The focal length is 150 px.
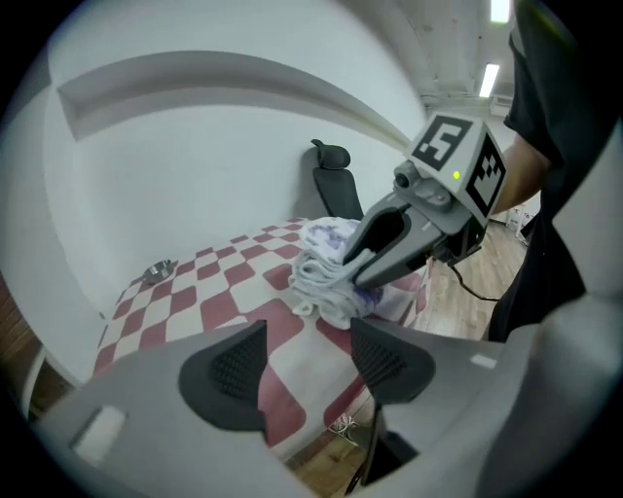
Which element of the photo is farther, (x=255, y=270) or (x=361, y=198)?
(x=361, y=198)

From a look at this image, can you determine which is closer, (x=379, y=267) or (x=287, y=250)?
(x=379, y=267)

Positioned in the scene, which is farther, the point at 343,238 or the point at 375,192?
the point at 375,192

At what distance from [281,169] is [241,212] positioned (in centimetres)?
30.0

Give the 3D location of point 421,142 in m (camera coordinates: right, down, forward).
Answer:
(0.106, -0.101, 0.102)

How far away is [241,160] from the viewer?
54.7cm

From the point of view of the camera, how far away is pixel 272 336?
0.177 metres

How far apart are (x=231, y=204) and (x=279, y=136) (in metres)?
0.423

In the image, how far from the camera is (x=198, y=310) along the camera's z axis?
221 mm

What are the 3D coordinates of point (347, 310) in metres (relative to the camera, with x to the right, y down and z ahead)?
(0.042, 0.073, 0.160)

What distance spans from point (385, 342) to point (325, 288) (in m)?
0.121

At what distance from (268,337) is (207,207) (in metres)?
0.561

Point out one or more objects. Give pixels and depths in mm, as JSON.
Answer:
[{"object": "towel", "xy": [321, 262], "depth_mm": 189}]

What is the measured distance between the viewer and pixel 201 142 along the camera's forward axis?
16.25 inches

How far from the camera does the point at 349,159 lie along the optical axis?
882mm

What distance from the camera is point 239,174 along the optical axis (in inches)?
22.00

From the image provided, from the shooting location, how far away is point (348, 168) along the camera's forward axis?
104.1cm

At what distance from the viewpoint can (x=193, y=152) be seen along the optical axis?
0.406m
